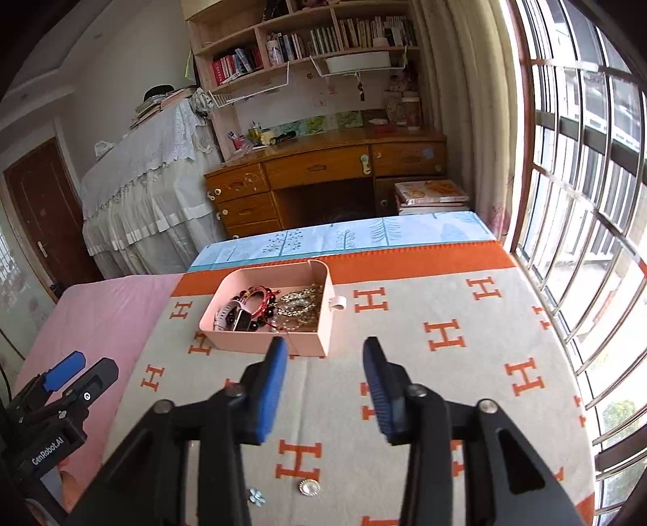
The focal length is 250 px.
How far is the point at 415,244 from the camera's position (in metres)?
0.422

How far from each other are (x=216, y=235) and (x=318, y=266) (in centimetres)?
122.9

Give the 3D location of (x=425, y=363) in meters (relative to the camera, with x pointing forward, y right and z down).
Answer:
(0.254, 0.115, 0.097)

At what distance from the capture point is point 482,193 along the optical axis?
63.2 cm

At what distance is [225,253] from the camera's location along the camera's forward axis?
0.538 m

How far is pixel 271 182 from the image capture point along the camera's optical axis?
1.105 meters

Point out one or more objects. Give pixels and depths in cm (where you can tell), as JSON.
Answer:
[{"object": "round brooch", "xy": [309, 486], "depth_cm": 17.4}, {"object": "pink box", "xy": [259, 344], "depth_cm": 29.7}, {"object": "barred window", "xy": [586, 202]}]

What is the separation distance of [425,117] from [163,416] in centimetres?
142.9

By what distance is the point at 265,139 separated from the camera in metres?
1.289

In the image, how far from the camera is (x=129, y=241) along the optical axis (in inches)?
49.46

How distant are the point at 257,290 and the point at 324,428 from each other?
236 mm

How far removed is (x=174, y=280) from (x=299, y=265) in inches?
23.78

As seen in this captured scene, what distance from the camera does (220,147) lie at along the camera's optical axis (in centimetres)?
123.2

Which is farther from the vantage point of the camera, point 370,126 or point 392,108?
point 370,126

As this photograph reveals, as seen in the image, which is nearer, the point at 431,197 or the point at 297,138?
the point at 431,197

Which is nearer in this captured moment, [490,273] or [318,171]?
[490,273]

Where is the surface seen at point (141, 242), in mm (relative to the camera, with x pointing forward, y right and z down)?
(1269, -1179, -238)

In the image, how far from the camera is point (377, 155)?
950 mm
